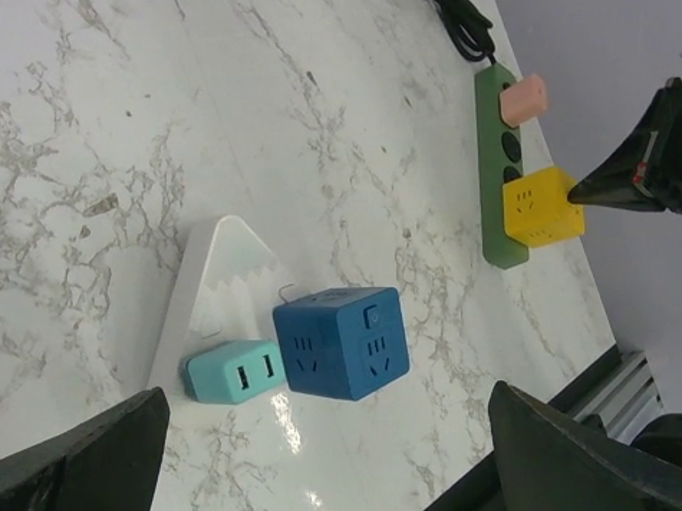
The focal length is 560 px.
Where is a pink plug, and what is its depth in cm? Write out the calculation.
Pixel: (524, 99)
Edge pixels: (502, 111), (546, 88)
Span in pixels = sqrt((546 - 502)^2 + (111 - 88)^2) = 50 px
True span ≈ 5.1 cm
Depth = focal length * true span / span in pixels = 560 * 5.1 / 50 = 57.1 cm
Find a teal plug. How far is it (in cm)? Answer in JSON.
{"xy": [236, 371], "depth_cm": 29.5}
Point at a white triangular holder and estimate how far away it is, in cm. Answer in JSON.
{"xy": [210, 293], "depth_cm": 33.6}
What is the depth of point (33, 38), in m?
0.342
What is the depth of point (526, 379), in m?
0.613
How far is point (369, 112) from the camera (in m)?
0.533
